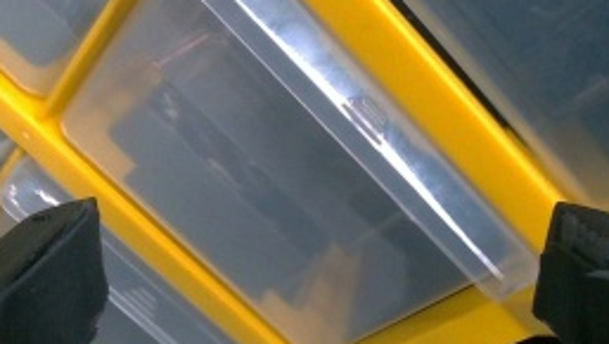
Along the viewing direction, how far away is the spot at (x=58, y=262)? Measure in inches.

3.0 in.

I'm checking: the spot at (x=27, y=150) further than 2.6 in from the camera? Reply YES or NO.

YES.

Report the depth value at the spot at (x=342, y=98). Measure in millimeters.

115 mm.

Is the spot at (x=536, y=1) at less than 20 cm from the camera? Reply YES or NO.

YES.

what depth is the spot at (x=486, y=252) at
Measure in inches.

4.9 in.

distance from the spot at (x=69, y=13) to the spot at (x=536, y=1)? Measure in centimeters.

11.2 cm.

